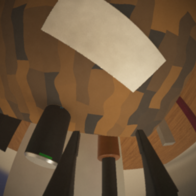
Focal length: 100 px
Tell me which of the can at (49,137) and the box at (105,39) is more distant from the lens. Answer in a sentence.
Of the pair the can at (49,137) and the box at (105,39), the one farther out is the can.
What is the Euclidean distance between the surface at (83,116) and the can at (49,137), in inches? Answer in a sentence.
The actual distance between the surface at (83,116) and the can at (49,137) is close to 3.9 inches.
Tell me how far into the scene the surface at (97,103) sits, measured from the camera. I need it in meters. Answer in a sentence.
From the viewpoint of this photo, the surface at (97,103) is 0.209 meters away.
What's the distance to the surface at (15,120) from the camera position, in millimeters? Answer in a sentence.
The distance between the lens and the surface at (15,120) is 1185 millimeters.
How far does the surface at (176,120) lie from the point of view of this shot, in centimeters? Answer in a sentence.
The distance between the lens and the surface at (176,120) is 167.4 centimeters.
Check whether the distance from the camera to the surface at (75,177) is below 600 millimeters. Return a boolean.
True
